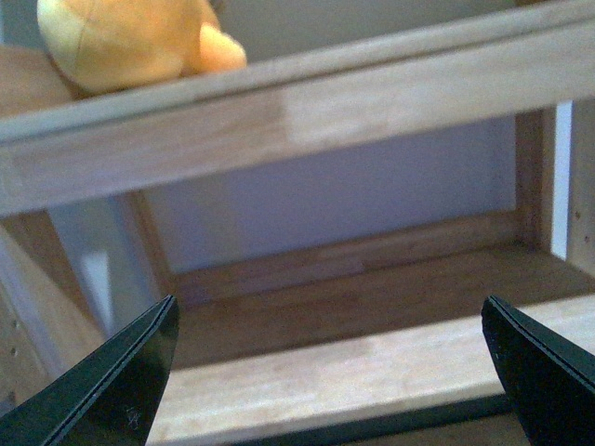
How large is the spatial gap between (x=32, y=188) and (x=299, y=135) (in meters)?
0.20

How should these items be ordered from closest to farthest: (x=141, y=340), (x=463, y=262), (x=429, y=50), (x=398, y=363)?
1. (x=141, y=340)
2. (x=429, y=50)
3. (x=398, y=363)
4. (x=463, y=262)

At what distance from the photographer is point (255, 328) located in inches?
20.49

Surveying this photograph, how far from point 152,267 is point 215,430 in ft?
0.95

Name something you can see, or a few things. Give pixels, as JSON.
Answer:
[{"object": "plush", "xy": [131, 42]}]

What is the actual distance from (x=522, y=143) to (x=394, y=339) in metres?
0.37

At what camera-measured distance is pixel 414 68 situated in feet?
0.81

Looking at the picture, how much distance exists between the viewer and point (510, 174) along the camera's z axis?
0.60 meters

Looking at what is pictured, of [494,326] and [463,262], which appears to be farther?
[463,262]

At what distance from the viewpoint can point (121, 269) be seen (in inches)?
23.59

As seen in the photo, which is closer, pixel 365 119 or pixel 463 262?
pixel 365 119

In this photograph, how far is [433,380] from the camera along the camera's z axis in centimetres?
37.4

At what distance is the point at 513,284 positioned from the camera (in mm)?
501

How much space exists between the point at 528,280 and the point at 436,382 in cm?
23.8

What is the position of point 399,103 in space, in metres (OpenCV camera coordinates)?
(0.070, -0.085, 0.254)

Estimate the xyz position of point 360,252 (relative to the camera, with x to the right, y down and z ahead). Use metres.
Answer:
(0.101, 0.042, 0.601)

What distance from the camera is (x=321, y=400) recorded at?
37.6cm

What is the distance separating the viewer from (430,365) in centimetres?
39.3
